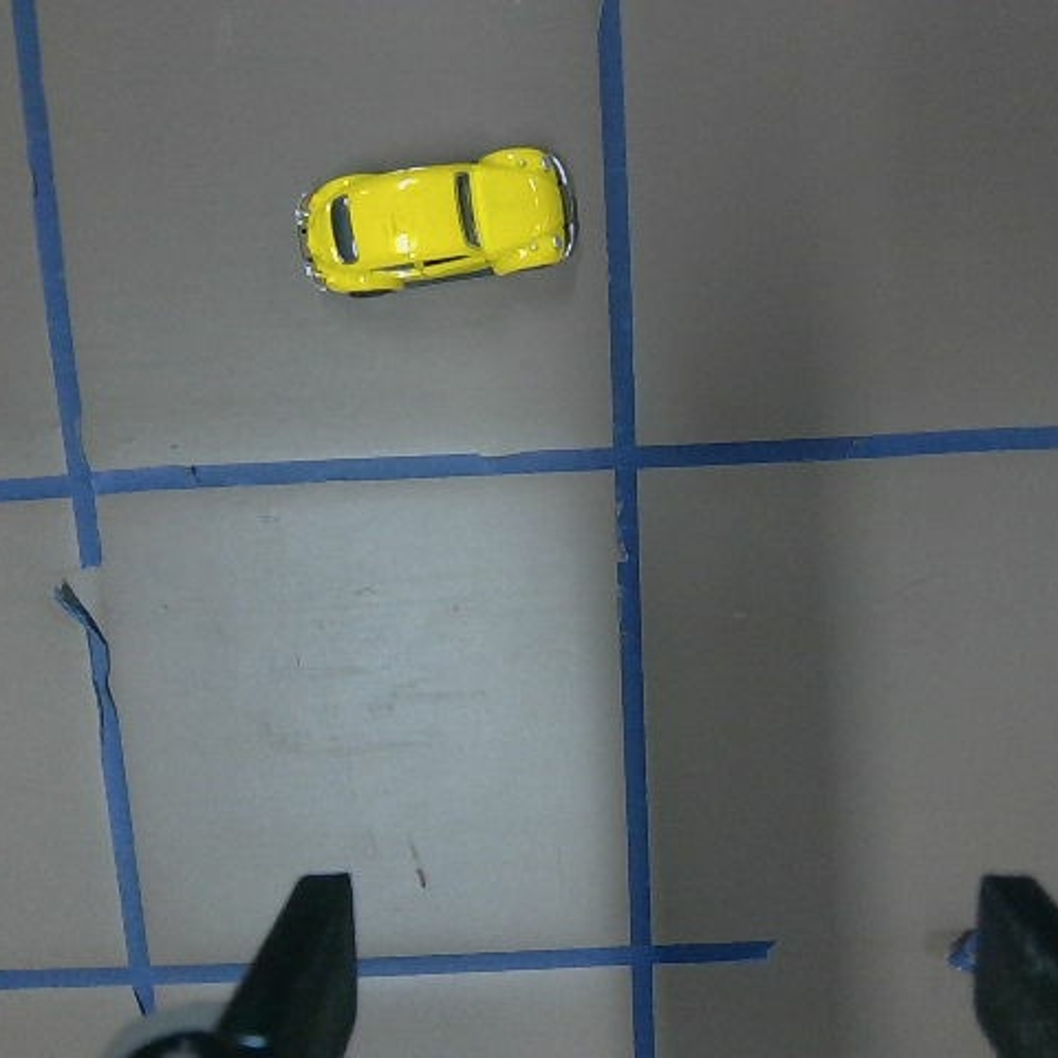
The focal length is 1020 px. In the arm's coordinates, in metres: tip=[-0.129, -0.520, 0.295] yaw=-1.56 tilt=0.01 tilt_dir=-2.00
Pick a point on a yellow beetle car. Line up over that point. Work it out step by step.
Yellow beetle car: pixel (380, 232)
Spot straight below the gripper: (606, 581)
Offset right in the image ~ -0.086 m
Offset up in the image ~ 0.149 m
Image right, in the arm's axes = (cos(yaw), sin(yaw)) = (cos(-1.56), sin(-1.56)) = (0.011, -1.000)
Image up, in the arm's axes = (-sin(yaw), cos(yaw)) = (1.000, 0.011)
Move = offset right * image right + offset up * image up = -0.086 * (0.011, -1.000) + 0.149 * (1.000, 0.011) = (0.148, 0.088) m
New position = tip + move = (-0.129, -0.520) + (0.148, 0.088) = (0.019, -0.432) m
Distance to move = sqrt(0.148**2 + 0.088**2) = 0.172 m
Lined up before the move (within 0.02 m)? 0.172 >= 0.02, so no
